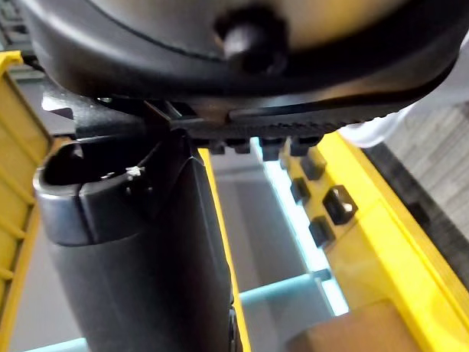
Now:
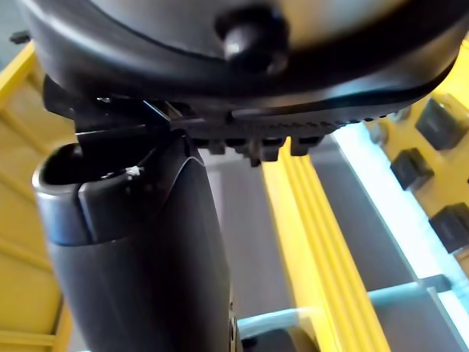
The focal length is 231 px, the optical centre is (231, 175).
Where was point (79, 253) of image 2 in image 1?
on the gripper
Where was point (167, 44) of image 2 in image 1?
on the gripper
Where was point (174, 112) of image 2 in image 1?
on the gripper
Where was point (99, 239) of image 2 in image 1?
on the gripper
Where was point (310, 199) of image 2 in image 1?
hidden
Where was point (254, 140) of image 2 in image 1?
on the gripper
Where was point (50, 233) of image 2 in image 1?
on the gripper
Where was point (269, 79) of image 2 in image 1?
on the gripper
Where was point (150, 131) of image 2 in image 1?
on the gripper
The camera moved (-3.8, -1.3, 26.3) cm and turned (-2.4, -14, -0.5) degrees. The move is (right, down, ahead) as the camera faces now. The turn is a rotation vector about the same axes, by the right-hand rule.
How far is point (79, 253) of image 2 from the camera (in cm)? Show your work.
Match in image 1: it moves with the camera, so can't triangulate
Estimated depth ≈ 5.5 cm
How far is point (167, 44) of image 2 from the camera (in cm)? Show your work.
Match in image 1: it moves with the camera, so can't triangulate
Estimated depth ≈ 5.0 cm
